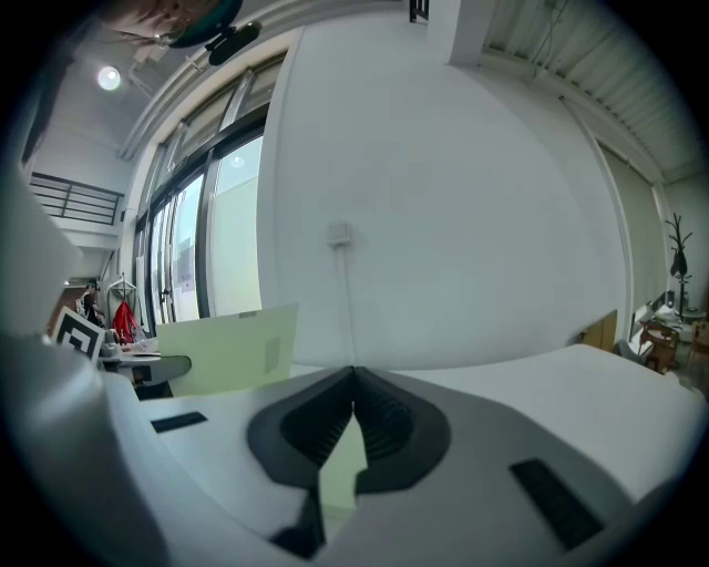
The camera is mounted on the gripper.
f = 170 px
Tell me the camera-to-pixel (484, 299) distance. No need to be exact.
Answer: The camera is 51 cm from pixel (484, 299).
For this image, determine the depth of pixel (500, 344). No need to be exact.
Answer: Around 49 cm.
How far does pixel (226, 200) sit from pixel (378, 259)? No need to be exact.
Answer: My estimate is 152 cm.
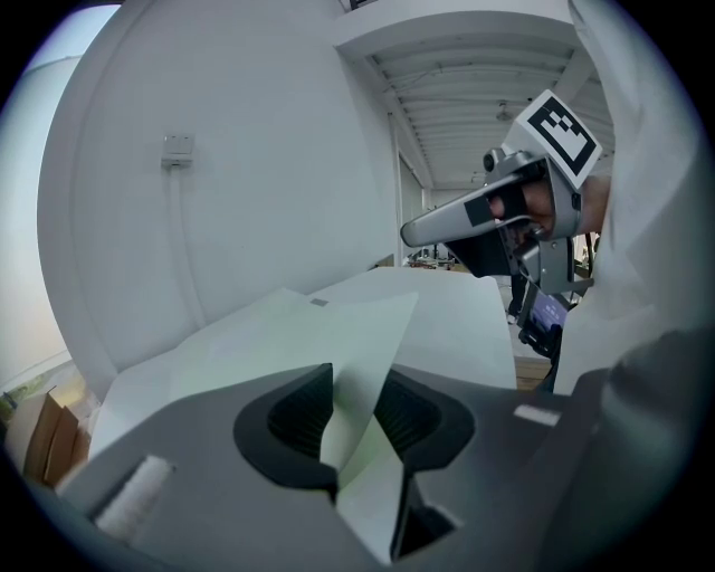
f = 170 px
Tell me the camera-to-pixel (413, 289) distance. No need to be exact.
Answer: The camera is 61 cm from pixel (413, 289).
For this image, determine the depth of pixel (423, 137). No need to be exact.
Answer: Around 284 cm.
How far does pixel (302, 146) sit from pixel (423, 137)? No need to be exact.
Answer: My estimate is 381 cm.
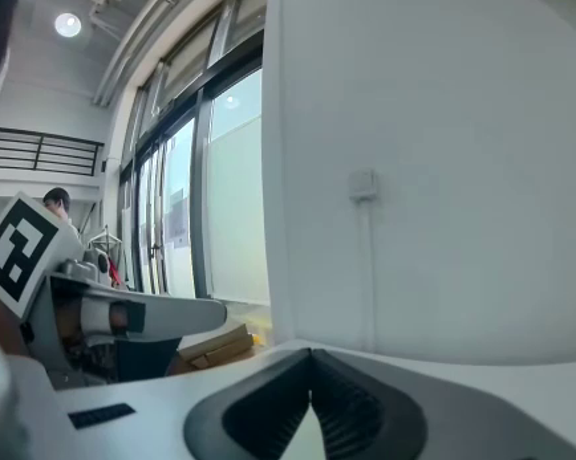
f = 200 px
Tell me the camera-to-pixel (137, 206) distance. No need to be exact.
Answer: The camera is 267 cm from pixel (137, 206).
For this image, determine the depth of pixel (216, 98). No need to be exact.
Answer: Around 172 cm.
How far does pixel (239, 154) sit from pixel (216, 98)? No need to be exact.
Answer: My estimate is 83 cm.
